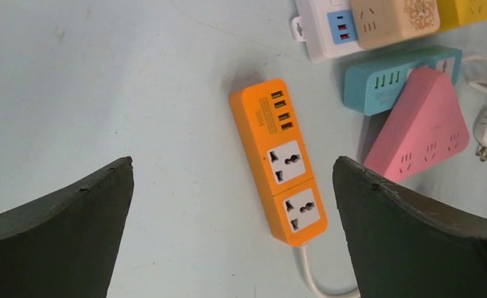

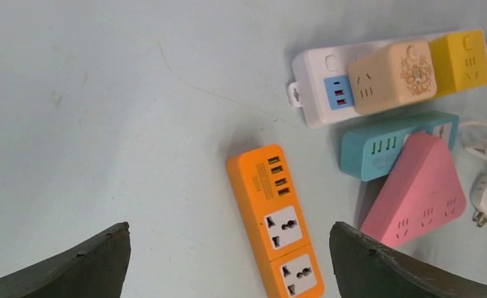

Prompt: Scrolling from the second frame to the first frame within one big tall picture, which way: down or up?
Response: down

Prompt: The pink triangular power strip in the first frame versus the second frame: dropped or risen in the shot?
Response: risen

